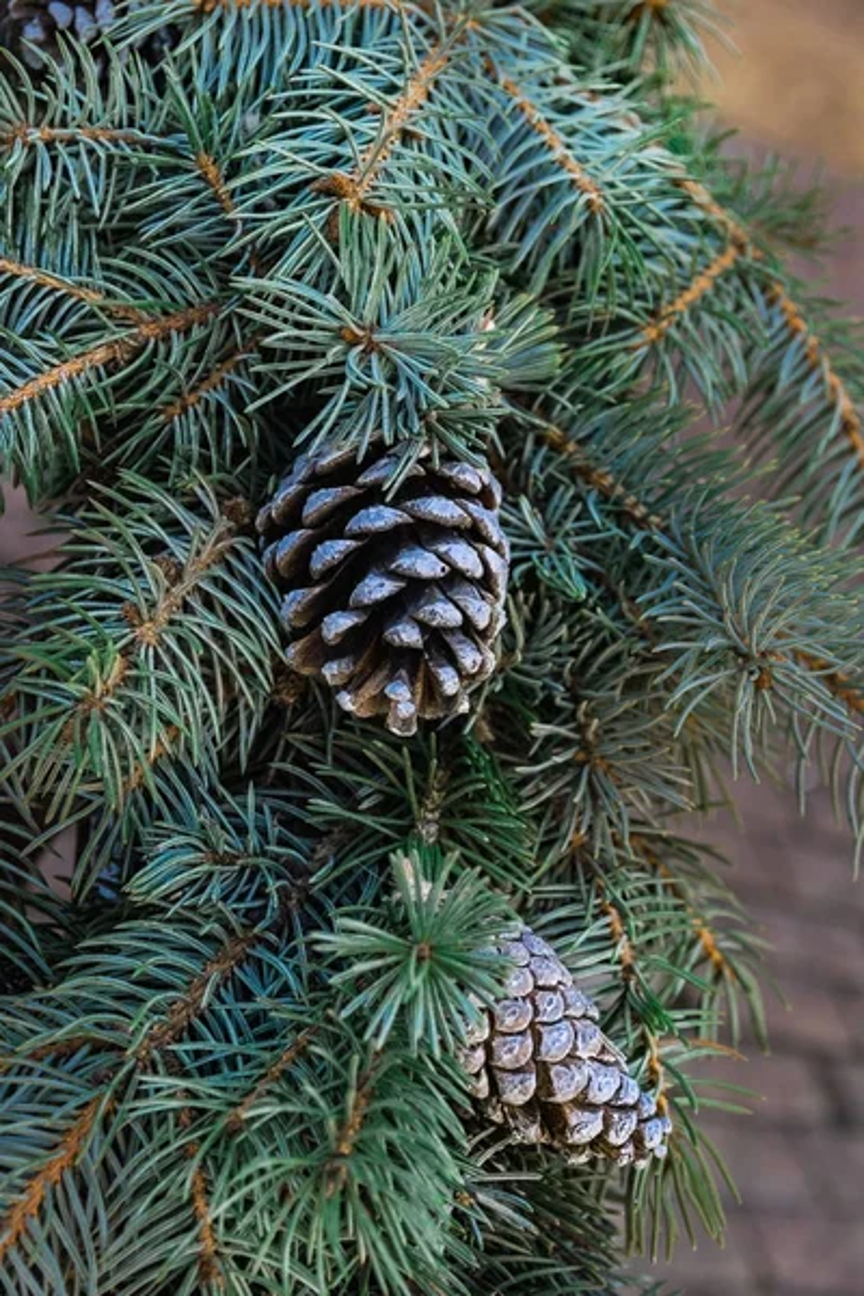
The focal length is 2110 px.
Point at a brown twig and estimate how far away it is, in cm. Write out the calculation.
Location: (551, 141)
Edges: (489, 59), (603, 212)
Span in pixels = √((603 − 489)² + (212 − 59)²) = 191 px
Actual span ≈ 5.2 cm
Depth = focal length × actual span / span in pixels = 2110 × 5.2 / 191 = 57.4 cm
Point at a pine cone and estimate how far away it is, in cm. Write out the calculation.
Location: (389, 579)
Edges: (344, 450), (439, 718)
Span in pixels = √((439 − 344)² + (718 − 450)²) = 284 px
Actual span ≈ 6.9 cm
Depth = focal length × actual span / span in pixels = 2110 × 6.9 / 284 = 51.3 cm
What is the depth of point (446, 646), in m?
0.506
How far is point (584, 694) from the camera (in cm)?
56.2
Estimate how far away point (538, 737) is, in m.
0.555
